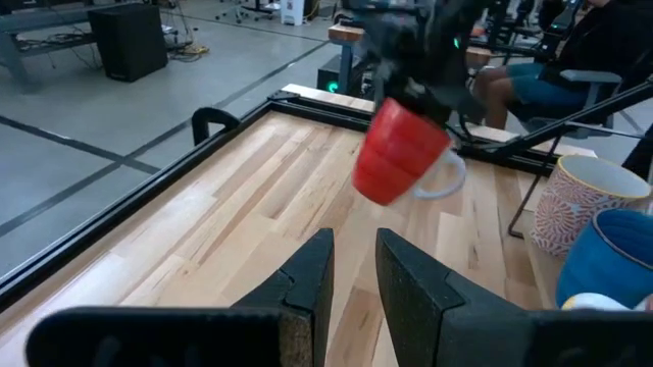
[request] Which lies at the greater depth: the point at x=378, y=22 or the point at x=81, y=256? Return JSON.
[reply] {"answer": "point at x=81, y=256"}
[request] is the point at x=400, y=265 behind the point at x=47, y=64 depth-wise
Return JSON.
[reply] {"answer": false}
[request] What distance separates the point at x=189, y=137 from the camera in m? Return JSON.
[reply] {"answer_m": 2.33}
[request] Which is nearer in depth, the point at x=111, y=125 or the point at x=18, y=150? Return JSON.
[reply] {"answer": "point at x=18, y=150"}
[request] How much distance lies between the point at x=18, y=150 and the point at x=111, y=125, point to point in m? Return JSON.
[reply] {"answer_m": 0.54}
